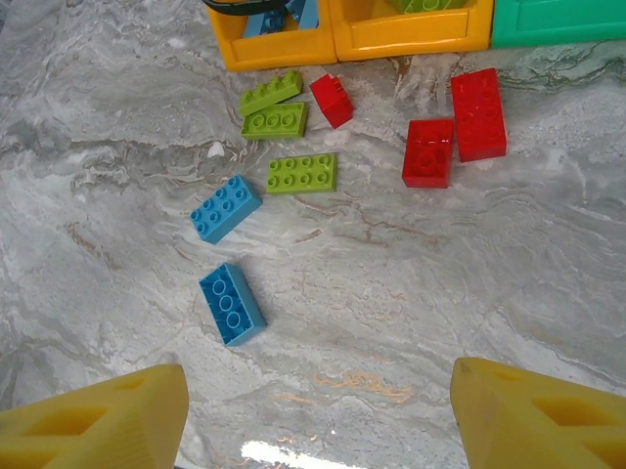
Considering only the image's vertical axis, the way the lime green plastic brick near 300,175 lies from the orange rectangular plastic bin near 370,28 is down.
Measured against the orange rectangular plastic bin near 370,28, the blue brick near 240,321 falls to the left in the image.
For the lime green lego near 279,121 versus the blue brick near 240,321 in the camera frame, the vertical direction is up.
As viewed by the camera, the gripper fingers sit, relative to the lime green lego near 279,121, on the right.
